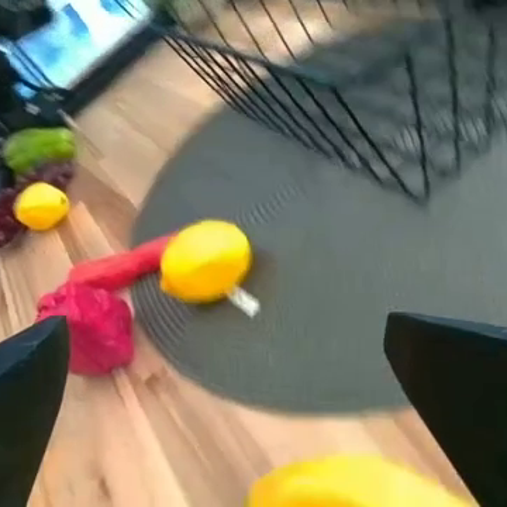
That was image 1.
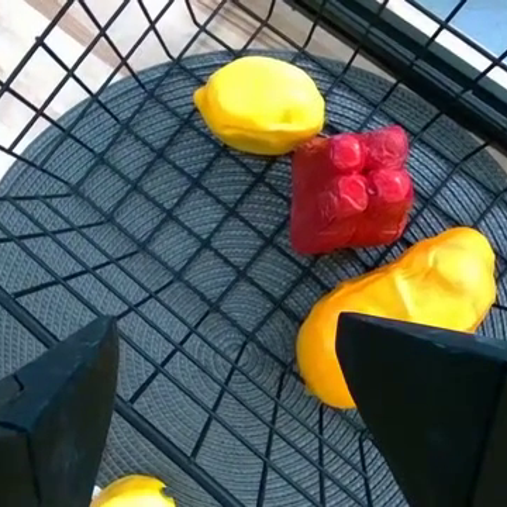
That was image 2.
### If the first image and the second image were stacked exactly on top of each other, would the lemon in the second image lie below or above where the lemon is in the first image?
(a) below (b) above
(b) above

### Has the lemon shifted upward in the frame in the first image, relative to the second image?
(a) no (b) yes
(a) no

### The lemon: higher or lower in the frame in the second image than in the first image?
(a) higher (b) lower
(a) higher

